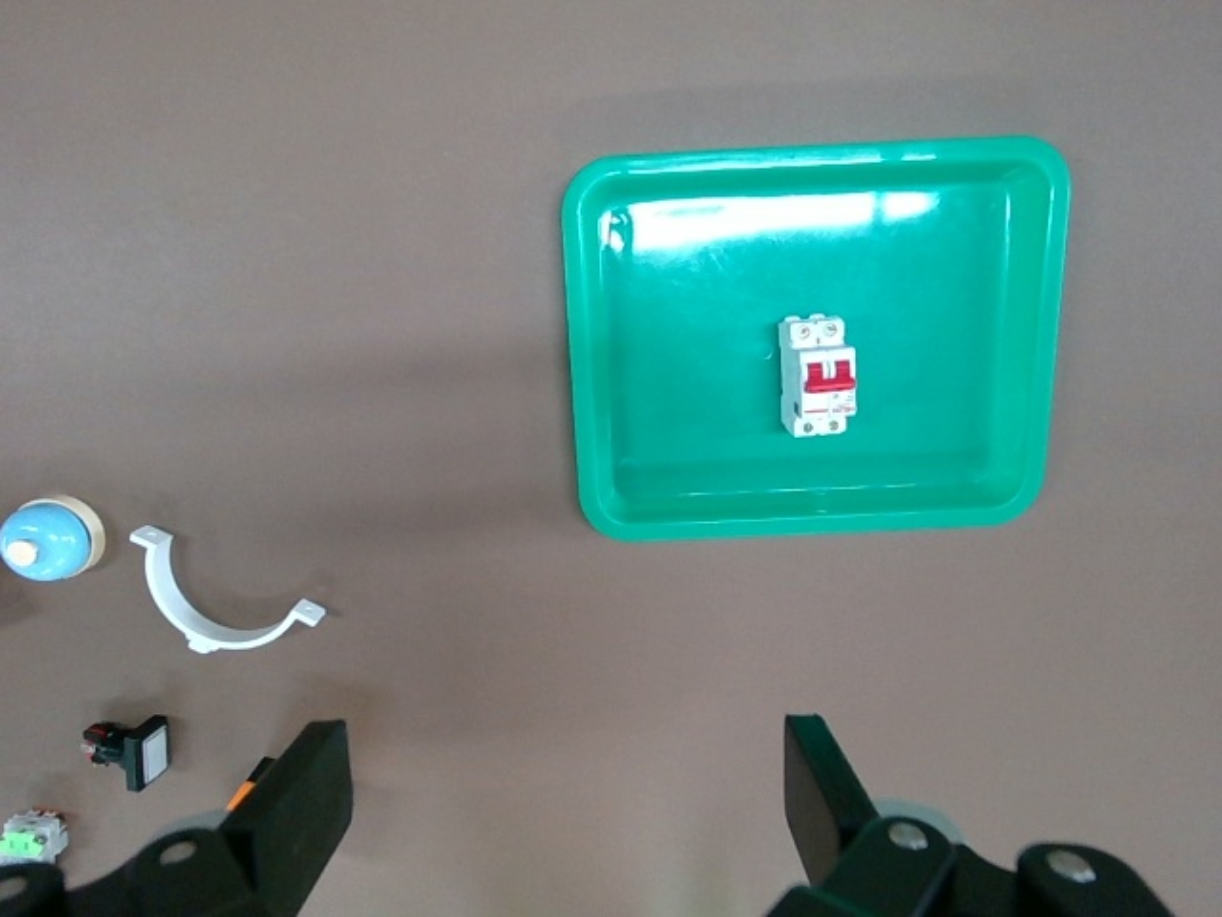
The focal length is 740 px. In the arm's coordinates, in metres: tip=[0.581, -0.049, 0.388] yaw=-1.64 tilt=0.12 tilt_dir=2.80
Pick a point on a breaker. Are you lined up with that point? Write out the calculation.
Breaker: pixel (821, 373)
Going straight down, the gripper lands at: (612, 422)
Offset right in the picture ≈ 0.134 m
Offset up in the picture ≈ 0.042 m
Picture right, in the arm's axes = (cos(yaw), sin(yaw)) = (cos(-1.64), sin(-1.64)) = (-0.069, -0.998)
Picture up, in the arm's axes = (-sin(yaw), cos(yaw)) = (0.998, -0.069)
Move = offset right × picture right + offset up × picture up = 0.134 × (-0.069, -0.998) + 0.042 × (0.998, -0.069) = (0.033, -0.137) m
New position = tip + move = (0.581, -0.049) + (0.033, -0.137) = (0.614, -0.186) m
Length of the move = √(0.033² + (-0.137)²) = 0.141 m
Lined up (within 0.02 m)? 0.141 ≥ 0.02, so no
